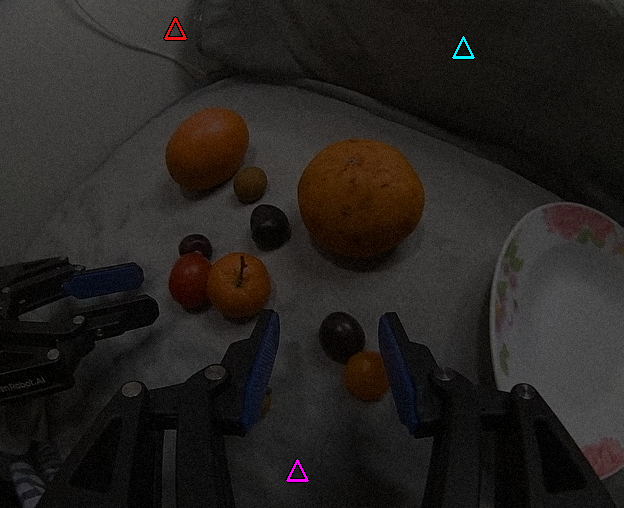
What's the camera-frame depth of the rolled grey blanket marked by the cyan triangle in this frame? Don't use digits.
fifteen centimetres

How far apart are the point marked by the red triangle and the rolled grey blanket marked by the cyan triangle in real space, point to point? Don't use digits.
thirty-eight centimetres

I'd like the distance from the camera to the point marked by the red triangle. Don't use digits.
twenty-eight centimetres

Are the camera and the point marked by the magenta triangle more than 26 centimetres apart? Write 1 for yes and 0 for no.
0

